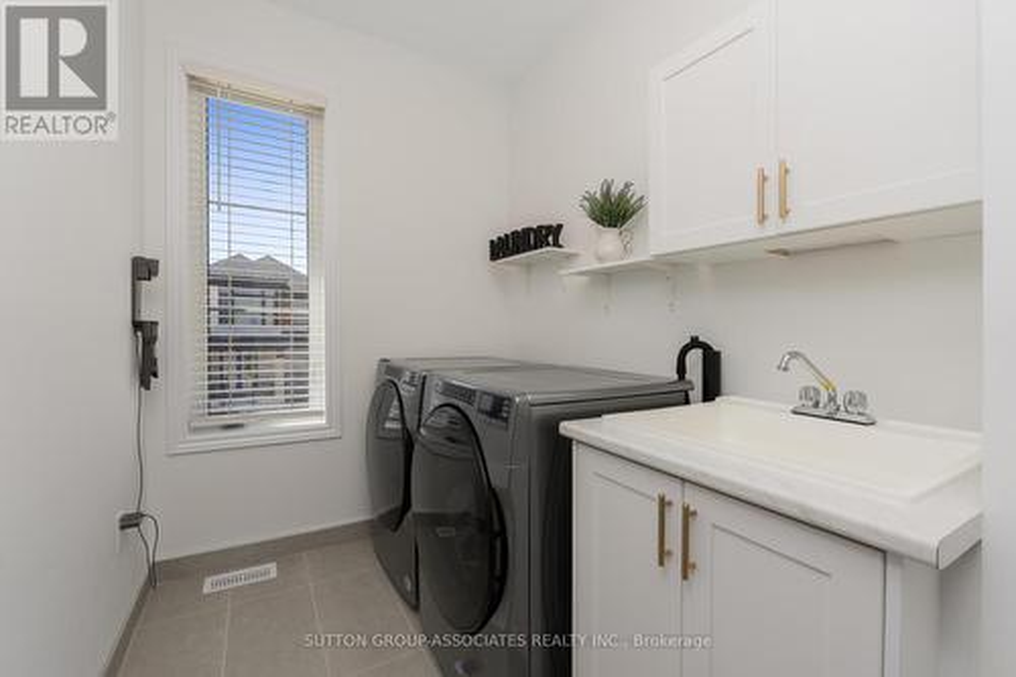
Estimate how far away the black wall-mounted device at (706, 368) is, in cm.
165.0
